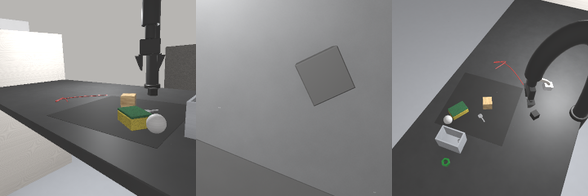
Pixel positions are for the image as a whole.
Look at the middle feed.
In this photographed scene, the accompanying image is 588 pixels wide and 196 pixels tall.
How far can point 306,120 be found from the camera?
21.7cm

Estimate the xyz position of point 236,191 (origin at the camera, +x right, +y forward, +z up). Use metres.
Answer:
(-0.054, 0.232, -0.088)

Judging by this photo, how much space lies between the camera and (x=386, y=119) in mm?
213

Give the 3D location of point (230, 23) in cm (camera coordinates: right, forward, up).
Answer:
(-5.2, 20.4, 6.1)

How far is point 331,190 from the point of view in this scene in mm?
229

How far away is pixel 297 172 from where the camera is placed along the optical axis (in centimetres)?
22.7

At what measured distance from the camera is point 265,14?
0.660 ft

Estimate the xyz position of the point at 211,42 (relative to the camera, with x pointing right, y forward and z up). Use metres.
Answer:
(-0.069, 0.207, 0.046)

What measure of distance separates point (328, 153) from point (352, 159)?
0.074 ft

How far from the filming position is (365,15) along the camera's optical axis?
0.648 ft

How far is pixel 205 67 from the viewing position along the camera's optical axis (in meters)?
0.21

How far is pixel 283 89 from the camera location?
0.21 m

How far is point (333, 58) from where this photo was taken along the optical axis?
17.3 centimetres
